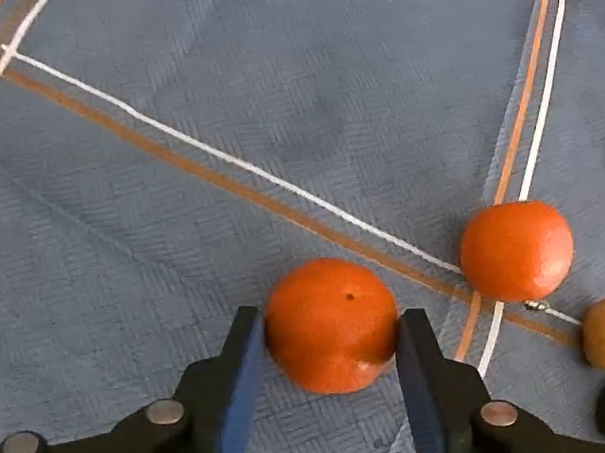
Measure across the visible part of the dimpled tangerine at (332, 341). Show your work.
Physical span ≈ 3.6 cm
Opposite edges: (332, 258), (332, 393)
Span in the image = 393 - 258 = 135 px
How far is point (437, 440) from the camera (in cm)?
7.6
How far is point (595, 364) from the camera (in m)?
0.146
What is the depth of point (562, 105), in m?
0.186
